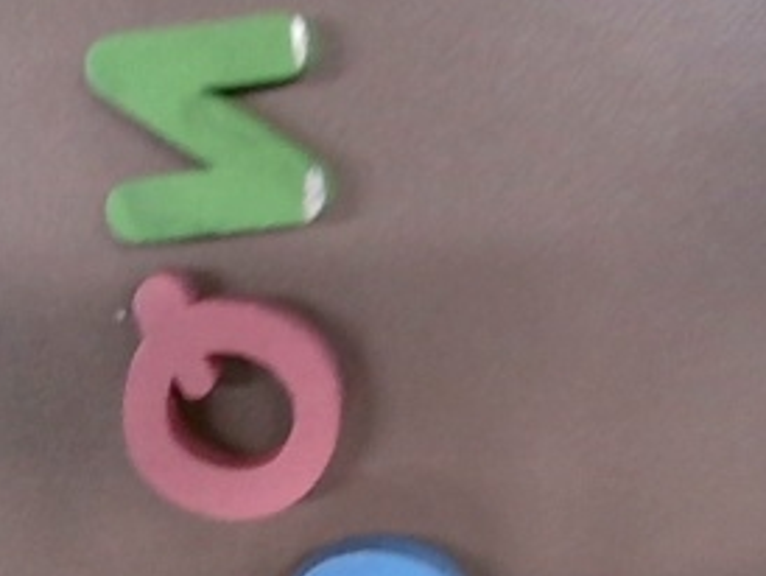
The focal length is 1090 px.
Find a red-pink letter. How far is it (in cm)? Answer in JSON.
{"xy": [188, 331], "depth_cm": 15.5}
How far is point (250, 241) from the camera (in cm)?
16.1
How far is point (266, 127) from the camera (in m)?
0.151
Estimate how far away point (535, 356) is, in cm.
16.0
